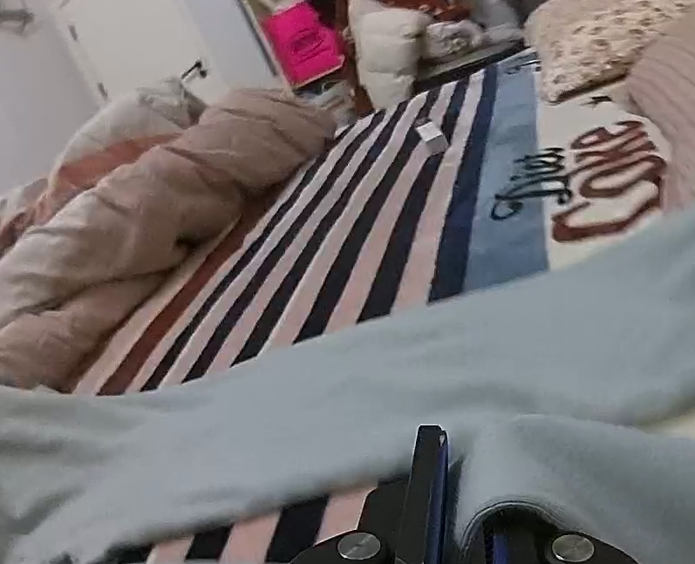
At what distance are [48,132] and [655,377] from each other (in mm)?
3487

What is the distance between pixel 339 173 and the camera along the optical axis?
90.2 centimetres

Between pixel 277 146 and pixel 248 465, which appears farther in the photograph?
pixel 277 146

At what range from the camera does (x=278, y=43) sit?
259.1cm

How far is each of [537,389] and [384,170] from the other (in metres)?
0.594

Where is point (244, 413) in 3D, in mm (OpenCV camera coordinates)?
(-80, 98, 396)

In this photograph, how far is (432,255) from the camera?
1.548 ft

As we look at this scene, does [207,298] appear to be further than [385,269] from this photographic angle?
Yes

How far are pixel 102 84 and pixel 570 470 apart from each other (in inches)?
150.76

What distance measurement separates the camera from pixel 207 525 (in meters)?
0.307

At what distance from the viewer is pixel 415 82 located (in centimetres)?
179.1

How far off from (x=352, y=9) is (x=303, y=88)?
994mm

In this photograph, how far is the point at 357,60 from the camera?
6.295 ft

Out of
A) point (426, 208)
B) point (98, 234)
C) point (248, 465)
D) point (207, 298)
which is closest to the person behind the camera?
point (248, 465)

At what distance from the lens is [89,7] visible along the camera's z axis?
9.589 feet

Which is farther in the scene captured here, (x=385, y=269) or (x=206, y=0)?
(x=206, y=0)

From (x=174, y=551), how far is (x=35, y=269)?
600mm

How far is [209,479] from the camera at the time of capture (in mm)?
343

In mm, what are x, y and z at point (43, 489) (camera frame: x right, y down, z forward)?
(-303, 189, 430)

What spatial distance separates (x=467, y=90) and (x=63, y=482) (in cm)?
93.9

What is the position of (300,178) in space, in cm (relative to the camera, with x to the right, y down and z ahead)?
(-9.1, -19.3, 99.3)

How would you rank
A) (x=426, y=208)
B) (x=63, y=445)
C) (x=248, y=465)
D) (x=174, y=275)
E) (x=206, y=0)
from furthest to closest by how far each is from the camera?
(x=206, y=0) > (x=174, y=275) > (x=426, y=208) > (x=63, y=445) > (x=248, y=465)

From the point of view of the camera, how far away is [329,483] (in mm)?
288
